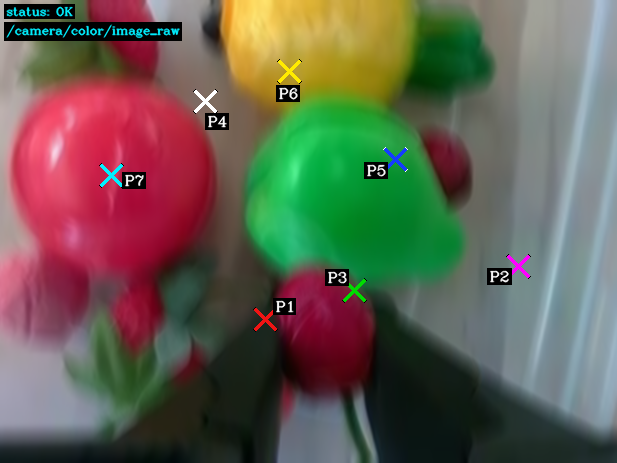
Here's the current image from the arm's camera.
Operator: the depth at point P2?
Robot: The distance between the lens and point P2 is 0.168 m.
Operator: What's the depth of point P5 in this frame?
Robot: The distance between the lens and point P5 is 0.126 m.
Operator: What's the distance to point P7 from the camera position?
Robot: The range from the camera to point P7 is 0.127 m.
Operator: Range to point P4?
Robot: From the viewpoint of this photo, point P4 is 0.179 m away.
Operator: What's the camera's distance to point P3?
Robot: Looking through the camera, point P3 is about 0.095 m away.
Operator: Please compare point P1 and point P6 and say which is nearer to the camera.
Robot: Looking at point P1 and point P6, the camera sits closer to point P1.
